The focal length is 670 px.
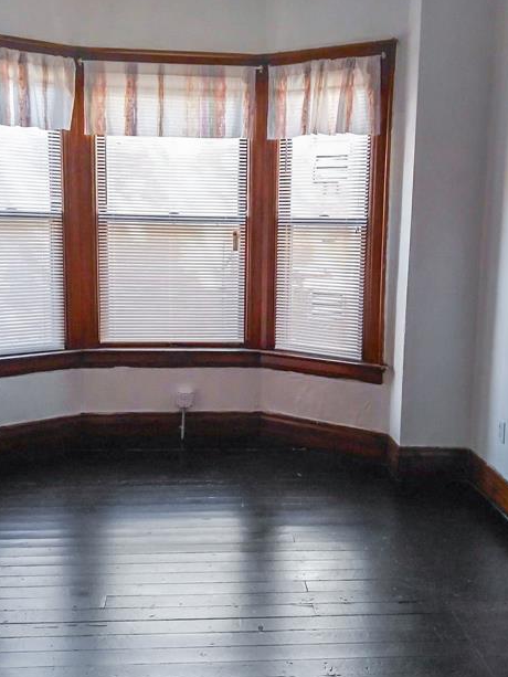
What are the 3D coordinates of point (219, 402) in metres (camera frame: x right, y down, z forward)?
(-0.22, 0.40, 4.24)

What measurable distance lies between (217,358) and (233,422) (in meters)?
0.43

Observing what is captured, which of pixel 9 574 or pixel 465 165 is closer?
pixel 9 574

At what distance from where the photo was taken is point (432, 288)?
3508 mm

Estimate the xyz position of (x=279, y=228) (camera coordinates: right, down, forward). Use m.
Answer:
(0.16, -0.67, 4.03)

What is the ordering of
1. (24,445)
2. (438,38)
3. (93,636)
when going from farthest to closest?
(24,445)
(438,38)
(93,636)

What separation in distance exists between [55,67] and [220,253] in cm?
142

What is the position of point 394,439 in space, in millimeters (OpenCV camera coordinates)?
(779, 555, 3728)

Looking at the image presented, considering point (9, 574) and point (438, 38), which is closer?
point (9, 574)

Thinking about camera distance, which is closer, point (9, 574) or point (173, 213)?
point (9, 574)

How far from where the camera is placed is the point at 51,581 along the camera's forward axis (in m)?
2.61

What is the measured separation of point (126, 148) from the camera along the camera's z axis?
3.92 m

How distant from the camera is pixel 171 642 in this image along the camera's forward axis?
2.26 m

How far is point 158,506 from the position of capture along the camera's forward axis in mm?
3317

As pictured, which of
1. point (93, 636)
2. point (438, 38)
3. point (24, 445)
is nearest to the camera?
point (93, 636)

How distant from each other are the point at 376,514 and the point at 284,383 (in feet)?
3.70

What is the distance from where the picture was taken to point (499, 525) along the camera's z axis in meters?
3.17

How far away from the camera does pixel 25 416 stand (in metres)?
3.95

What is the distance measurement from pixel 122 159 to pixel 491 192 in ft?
6.89

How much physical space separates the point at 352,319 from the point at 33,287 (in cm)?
189

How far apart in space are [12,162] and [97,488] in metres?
1.87

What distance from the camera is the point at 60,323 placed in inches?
158

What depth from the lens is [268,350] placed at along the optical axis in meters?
4.18
